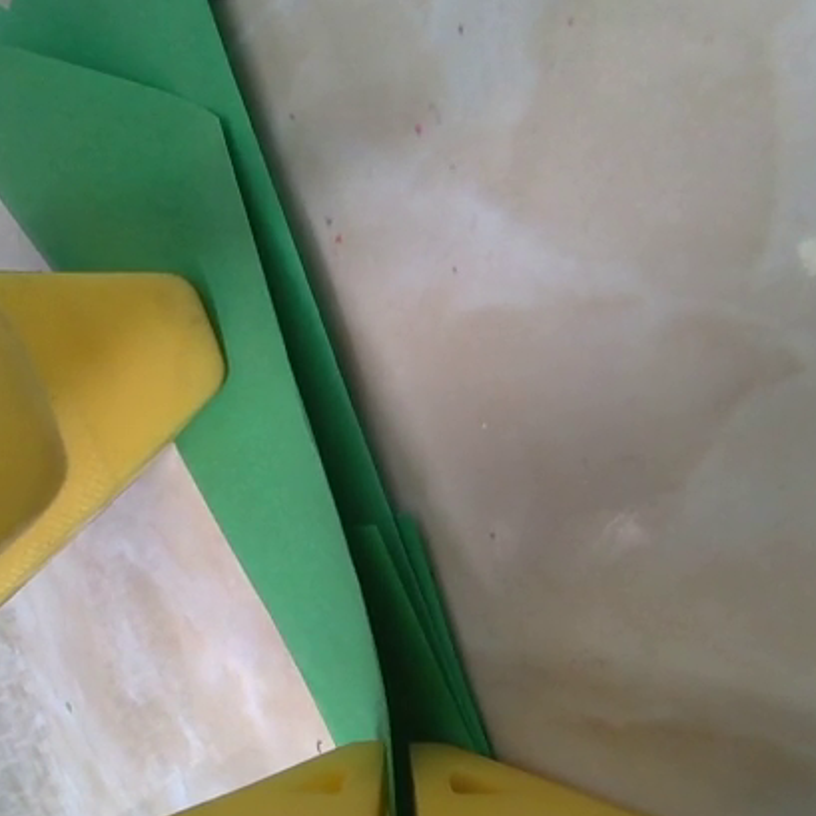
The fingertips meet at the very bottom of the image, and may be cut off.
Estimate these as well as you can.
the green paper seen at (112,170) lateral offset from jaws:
left 3.8 centimetres
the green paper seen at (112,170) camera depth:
10.1 centimetres
